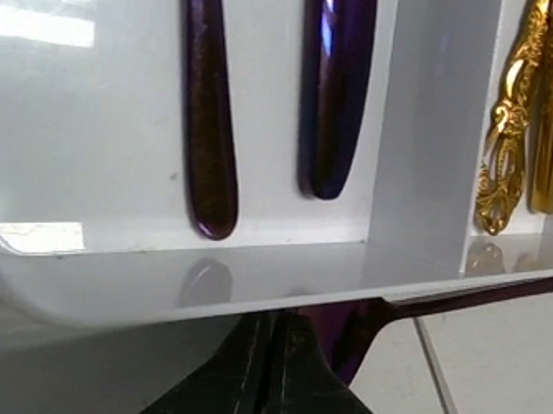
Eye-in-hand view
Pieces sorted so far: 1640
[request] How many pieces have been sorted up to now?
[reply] 1640 pieces
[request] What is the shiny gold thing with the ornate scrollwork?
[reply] It's the decorative handle of a piece of cutlery.
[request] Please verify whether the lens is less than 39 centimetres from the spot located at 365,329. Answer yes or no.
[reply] yes
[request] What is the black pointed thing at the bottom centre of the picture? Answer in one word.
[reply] Gripper
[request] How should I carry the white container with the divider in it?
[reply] Hold it level from both sides so its contents don't slide around.
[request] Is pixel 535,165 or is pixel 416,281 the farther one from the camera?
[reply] pixel 535,165
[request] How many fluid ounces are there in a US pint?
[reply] 16 fluid ounces
